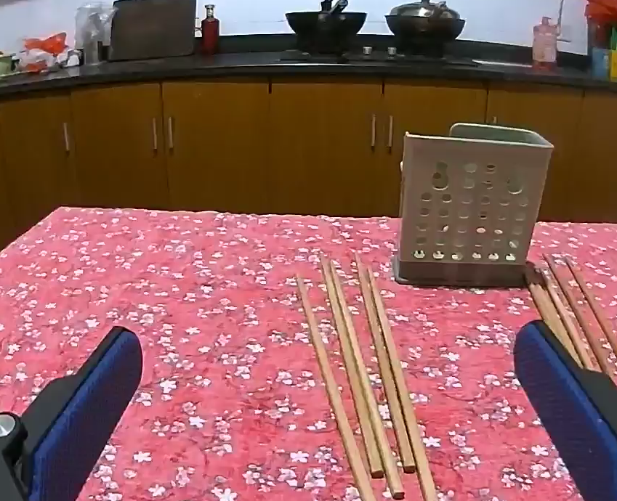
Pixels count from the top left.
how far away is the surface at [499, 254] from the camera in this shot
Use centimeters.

It's 39.4 centimeters away.

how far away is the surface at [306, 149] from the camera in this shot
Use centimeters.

It's 149.4 centimeters away.

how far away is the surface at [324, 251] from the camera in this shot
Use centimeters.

It's 47.5 centimeters away.

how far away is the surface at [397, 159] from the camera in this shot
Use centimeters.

It's 150.9 centimeters away.

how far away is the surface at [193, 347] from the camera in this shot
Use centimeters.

It's 33.0 centimeters away.

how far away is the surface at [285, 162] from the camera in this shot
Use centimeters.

It's 151.5 centimeters away.

